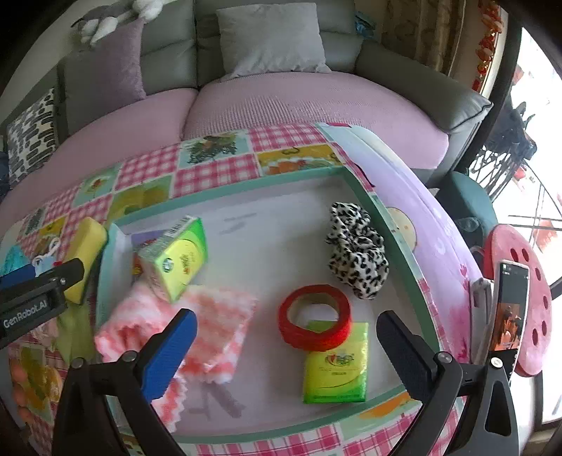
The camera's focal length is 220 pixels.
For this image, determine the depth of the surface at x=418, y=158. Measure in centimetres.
In this image, the depth of the surface at x=418, y=158 is roughly 52.1 cm.
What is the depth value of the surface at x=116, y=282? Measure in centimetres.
Relative to the camera, the surface at x=116, y=282 sits at a depth of 18.0 cm.
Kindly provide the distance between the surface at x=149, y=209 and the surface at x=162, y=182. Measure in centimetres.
The vector from the surface at x=149, y=209 to the surface at x=162, y=182 has a length of 8.8 cm.
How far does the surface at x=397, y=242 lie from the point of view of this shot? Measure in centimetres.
The estimated depth of the surface at x=397, y=242 from the camera is 17.3 cm.
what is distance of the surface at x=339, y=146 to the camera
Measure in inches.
The distance from the camera to the surface at x=339, y=146 is 12.0 in.
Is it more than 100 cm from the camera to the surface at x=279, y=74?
nope
